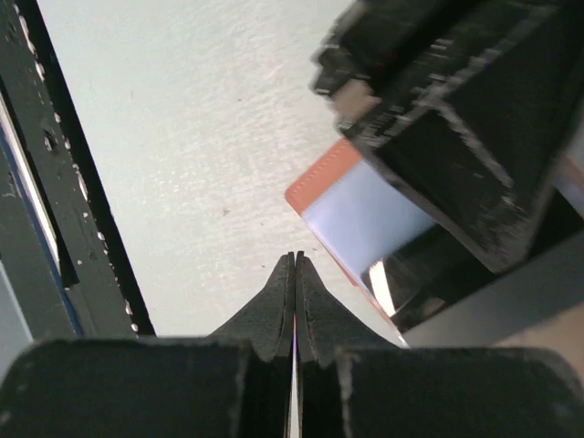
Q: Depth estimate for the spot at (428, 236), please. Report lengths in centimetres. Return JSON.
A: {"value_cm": 16.1}
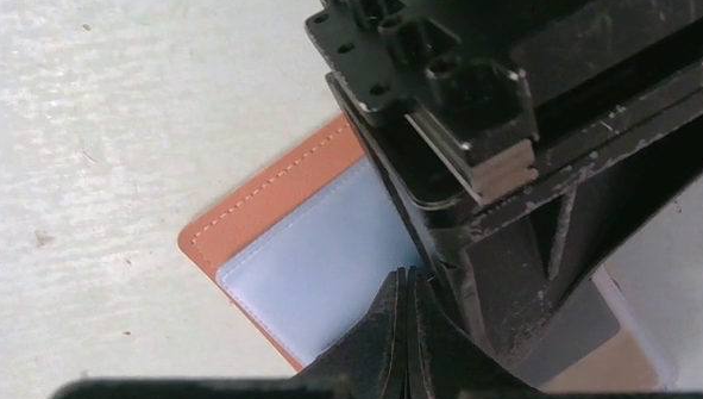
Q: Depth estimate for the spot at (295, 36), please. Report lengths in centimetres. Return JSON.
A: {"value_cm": 14.2}
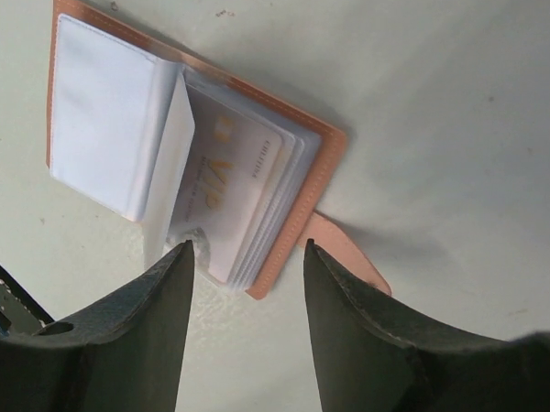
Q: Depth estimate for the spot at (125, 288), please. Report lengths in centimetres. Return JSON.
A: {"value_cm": 9.7}
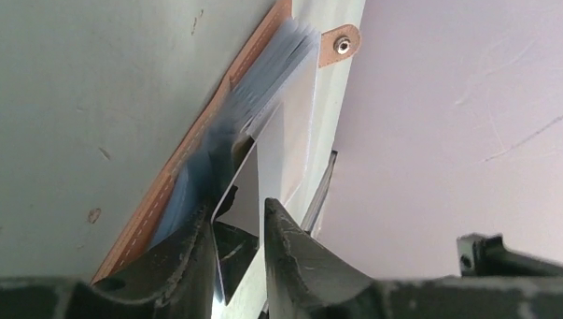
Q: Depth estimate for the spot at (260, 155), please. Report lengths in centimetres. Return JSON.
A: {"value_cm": 14.4}
